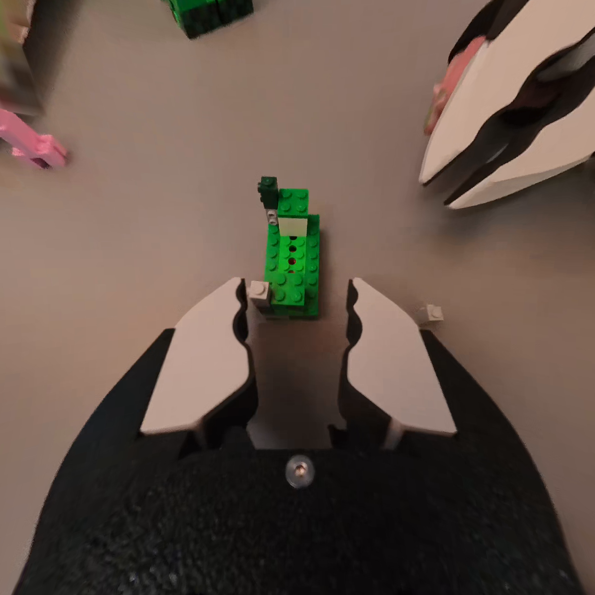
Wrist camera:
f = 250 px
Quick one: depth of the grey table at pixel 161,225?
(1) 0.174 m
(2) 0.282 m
1
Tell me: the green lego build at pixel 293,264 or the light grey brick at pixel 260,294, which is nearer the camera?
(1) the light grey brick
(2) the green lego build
1
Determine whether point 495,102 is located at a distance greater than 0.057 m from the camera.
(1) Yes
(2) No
1
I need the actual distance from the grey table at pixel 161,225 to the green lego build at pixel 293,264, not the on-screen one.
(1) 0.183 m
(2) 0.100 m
2
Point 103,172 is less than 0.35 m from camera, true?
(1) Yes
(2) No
1
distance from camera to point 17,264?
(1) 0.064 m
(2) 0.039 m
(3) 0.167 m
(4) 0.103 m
3
